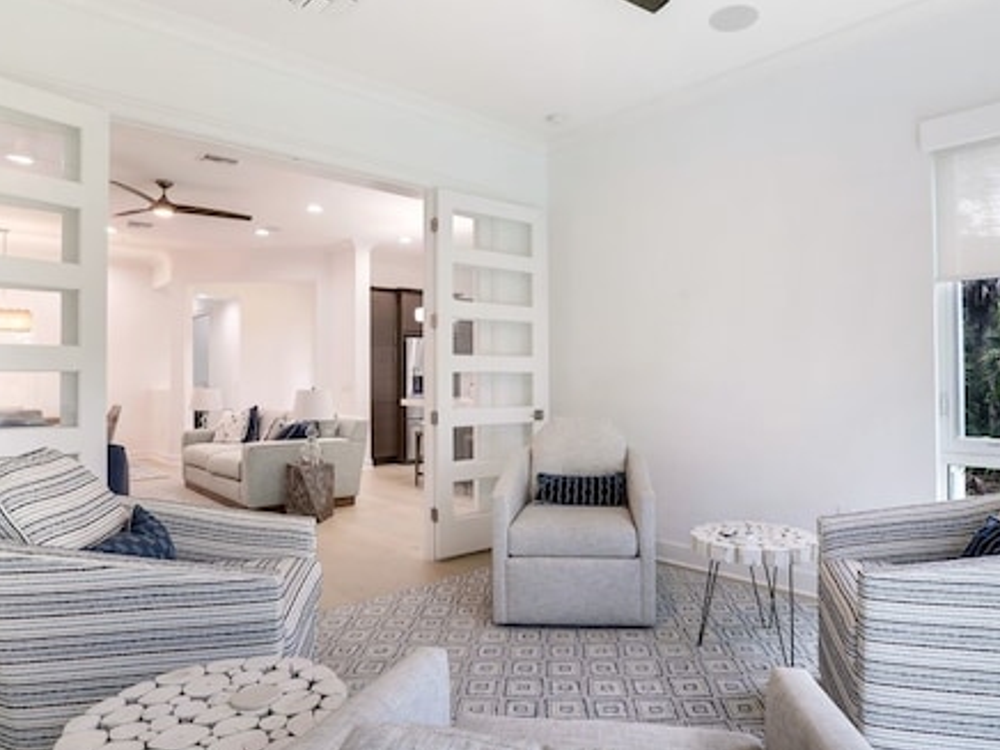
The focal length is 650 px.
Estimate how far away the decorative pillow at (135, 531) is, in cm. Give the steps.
Edge pixels: (89, 548), (175, 558)
Physical size ≈ 28.6 cm
Size in pixels = √((175 − 89)² + (558 − 548)²) = 87 px
Depth = focal length × physical size / size in pixels = 650 × 28.6 / 87 = 213.7 cm
